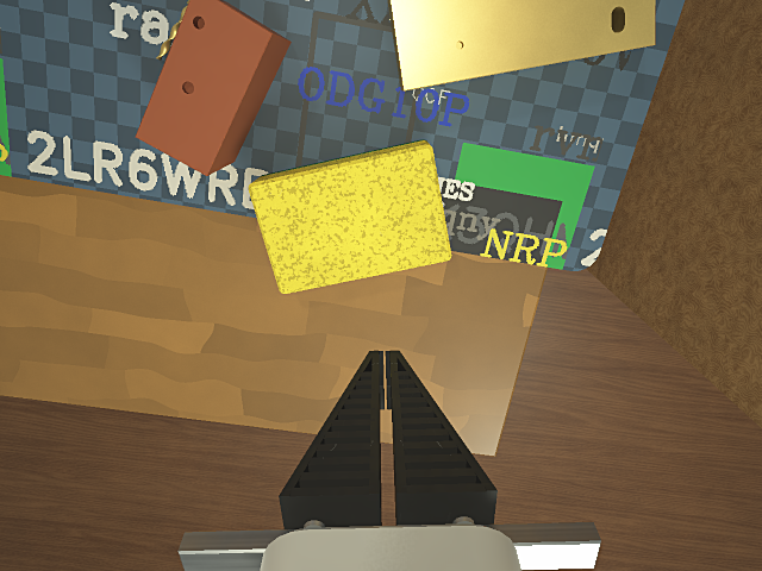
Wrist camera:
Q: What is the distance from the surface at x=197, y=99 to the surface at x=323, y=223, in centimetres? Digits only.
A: 9.8
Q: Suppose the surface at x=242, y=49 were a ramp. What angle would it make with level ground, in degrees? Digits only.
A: 0
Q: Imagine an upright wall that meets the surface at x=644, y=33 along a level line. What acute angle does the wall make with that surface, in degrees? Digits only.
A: 90
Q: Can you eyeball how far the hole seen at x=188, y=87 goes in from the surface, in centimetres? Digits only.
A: 0.4
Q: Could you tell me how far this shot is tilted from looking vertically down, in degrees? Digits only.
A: 21
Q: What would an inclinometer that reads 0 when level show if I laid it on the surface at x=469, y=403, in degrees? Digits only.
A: 0
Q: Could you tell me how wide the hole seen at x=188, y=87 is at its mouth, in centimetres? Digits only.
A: 0.6
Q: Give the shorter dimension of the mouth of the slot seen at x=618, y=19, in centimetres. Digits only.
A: 0.7
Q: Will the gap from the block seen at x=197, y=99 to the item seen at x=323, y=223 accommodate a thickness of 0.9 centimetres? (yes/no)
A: yes
